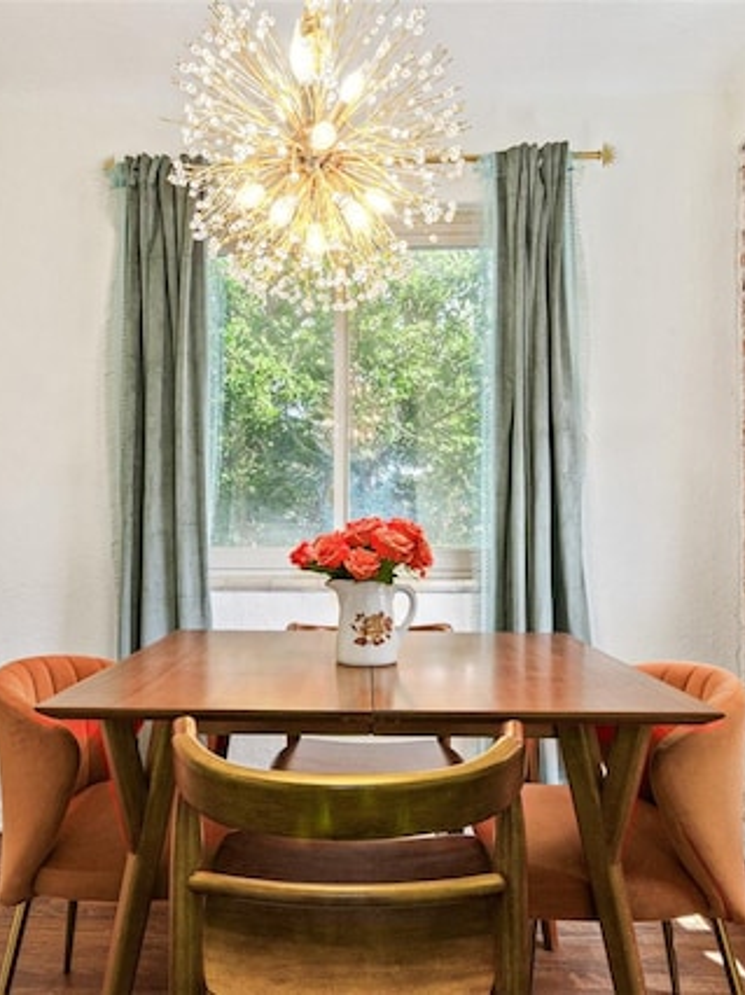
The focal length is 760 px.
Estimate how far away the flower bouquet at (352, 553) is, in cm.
158.6
